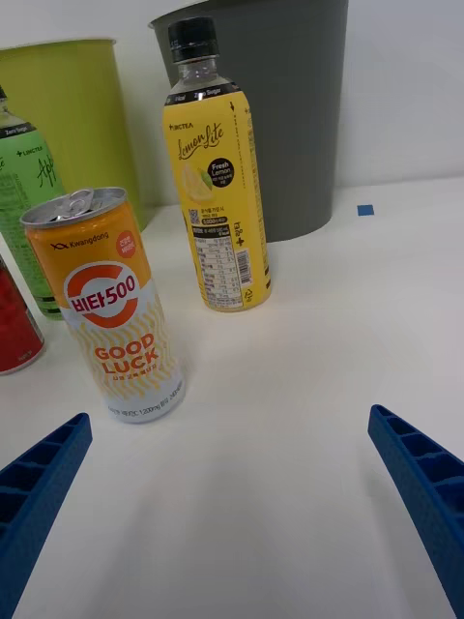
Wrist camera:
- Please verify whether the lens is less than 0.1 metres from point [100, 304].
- no
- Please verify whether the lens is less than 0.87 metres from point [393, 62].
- yes
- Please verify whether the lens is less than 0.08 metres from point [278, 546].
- no
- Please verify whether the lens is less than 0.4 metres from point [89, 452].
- yes
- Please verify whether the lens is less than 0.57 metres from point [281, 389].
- yes
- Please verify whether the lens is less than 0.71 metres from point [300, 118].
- yes
